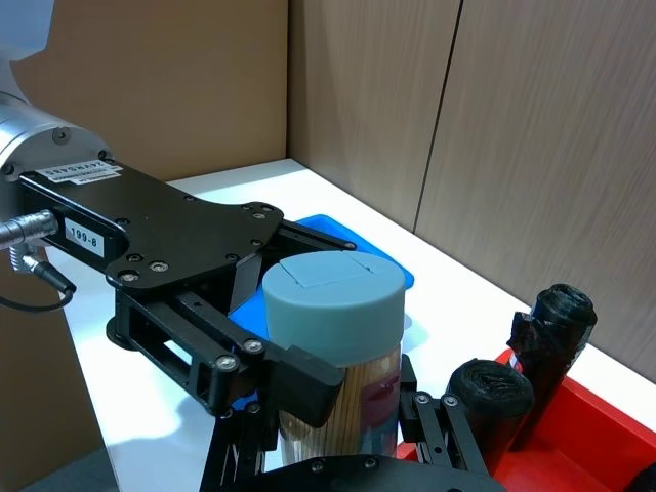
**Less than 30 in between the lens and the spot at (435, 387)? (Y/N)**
Y

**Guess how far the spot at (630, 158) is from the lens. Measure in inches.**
approx. 15.8 in

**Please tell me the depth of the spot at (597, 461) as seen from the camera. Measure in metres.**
approx. 0.334 m

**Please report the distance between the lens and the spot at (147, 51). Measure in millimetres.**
approx. 645 mm

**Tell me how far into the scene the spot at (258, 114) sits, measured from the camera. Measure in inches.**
approx. 32.2 in

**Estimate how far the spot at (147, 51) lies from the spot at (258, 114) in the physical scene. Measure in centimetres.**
approx. 23.5 cm

